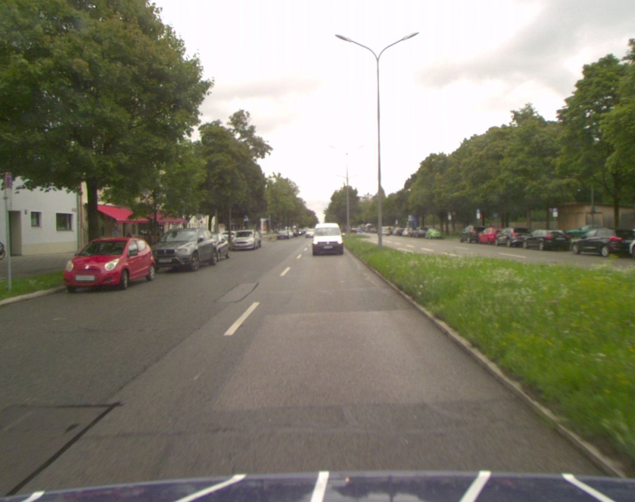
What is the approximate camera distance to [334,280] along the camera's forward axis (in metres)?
15.3

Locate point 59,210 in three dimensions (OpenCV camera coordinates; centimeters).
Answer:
(-1553, -249, 2897)

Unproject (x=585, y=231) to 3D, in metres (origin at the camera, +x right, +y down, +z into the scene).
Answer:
(30.65, -2.31, 53.78)

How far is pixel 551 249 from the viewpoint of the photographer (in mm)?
29447

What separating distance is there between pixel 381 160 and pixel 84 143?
12462 mm

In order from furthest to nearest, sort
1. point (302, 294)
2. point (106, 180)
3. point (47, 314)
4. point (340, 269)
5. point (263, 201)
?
1. point (263, 201)
2. point (340, 269)
3. point (106, 180)
4. point (302, 294)
5. point (47, 314)

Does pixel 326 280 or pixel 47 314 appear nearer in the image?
pixel 47 314

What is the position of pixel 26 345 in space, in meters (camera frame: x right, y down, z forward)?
(-4.59, 1.47, 7.66)

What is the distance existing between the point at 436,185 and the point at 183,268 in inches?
2111

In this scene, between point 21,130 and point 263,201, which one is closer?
point 21,130

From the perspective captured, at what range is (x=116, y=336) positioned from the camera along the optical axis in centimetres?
806

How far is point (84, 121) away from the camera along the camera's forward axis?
45.0 ft

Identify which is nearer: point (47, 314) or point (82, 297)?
point (47, 314)

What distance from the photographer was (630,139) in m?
24.0

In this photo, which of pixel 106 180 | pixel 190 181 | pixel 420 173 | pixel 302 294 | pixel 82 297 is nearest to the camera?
pixel 302 294

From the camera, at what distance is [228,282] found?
15315mm

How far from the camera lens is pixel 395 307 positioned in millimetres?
9949

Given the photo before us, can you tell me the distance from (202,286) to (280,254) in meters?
14.8

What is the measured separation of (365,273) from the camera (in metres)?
17.4

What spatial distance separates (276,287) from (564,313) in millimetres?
8221

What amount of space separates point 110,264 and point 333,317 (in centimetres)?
747

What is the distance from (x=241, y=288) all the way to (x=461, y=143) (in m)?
68.6

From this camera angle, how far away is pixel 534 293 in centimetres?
888
